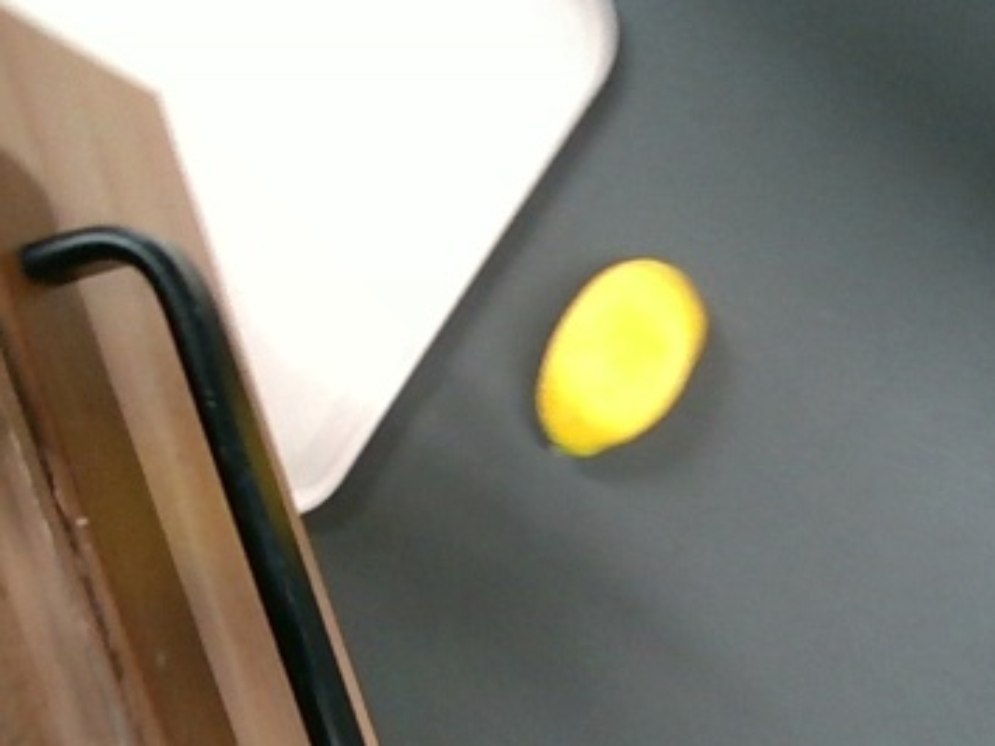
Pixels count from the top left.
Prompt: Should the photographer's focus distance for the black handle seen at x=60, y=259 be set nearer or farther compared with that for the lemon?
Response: Nearer.

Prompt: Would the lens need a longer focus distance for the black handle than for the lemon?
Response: No.

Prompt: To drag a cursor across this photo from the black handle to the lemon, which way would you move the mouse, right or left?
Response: Right.

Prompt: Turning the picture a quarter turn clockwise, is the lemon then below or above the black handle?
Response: Below.

